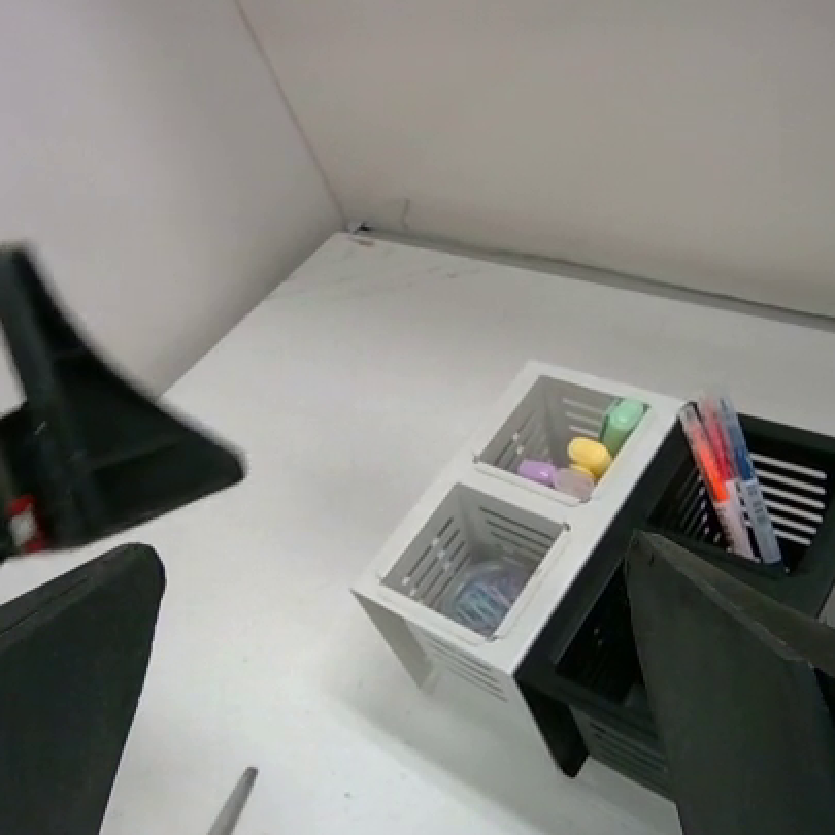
Question: Lateral offset direction of the black organizer at (825, 485) relative to the TCP: left or right?
Answer: Right.

Question: Project the fingertip-to-black organizer at (825, 485) vector onto the approach axis: how long is it?
Answer: ~6.8 in.

Question: Give me the fingertip distance to the white organizer at (479, 512).
Answer: ~12.9 in.

